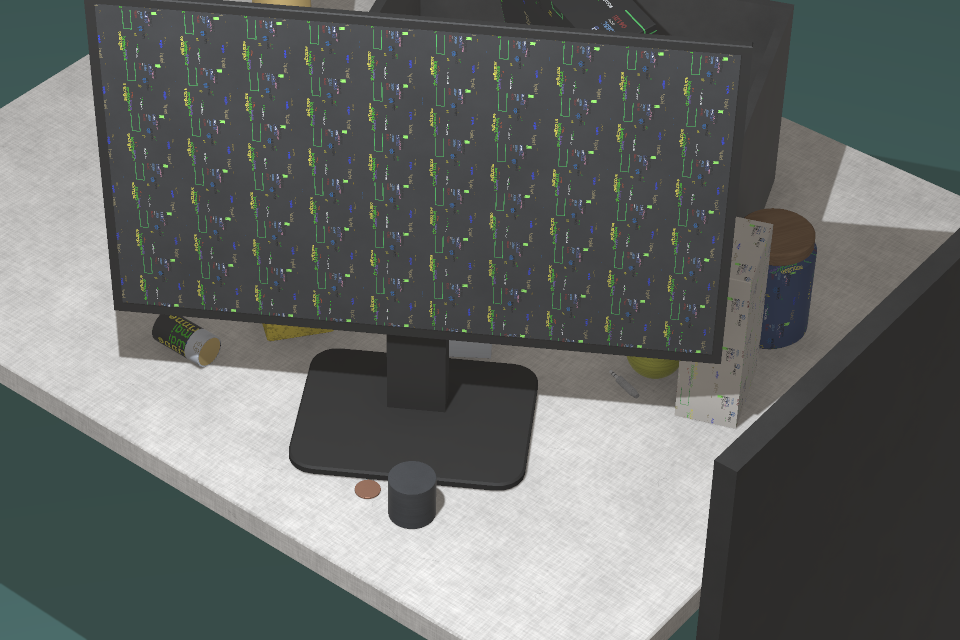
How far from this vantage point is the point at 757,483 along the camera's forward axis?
75.68 inches

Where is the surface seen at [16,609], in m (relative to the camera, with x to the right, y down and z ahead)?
(-0.554, 0.346, 3.108)

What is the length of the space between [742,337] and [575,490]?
207 mm

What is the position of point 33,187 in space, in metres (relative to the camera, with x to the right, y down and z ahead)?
(-0.466, -0.138, 2.713)

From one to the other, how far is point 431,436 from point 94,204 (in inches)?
19.82

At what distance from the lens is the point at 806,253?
2468mm

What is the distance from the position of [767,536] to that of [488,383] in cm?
54.3

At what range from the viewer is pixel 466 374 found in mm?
2484

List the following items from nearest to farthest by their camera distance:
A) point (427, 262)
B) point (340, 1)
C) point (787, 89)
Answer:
point (427, 262), point (340, 1), point (787, 89)

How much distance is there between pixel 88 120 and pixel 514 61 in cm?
78.3

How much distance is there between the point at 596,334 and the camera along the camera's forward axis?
2346 mm

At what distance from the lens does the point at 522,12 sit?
2.53 metres

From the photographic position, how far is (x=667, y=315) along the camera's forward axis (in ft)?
7.62

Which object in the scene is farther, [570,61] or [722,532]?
[570,61]

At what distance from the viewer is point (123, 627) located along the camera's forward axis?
3.09 m

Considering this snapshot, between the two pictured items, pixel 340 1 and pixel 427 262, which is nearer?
pixel 427 262

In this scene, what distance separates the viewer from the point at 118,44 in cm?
220.1

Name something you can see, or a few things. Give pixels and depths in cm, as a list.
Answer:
- cylinder (412, 495): 231.0 cm
- monitor (419, 204): 227.4 cm
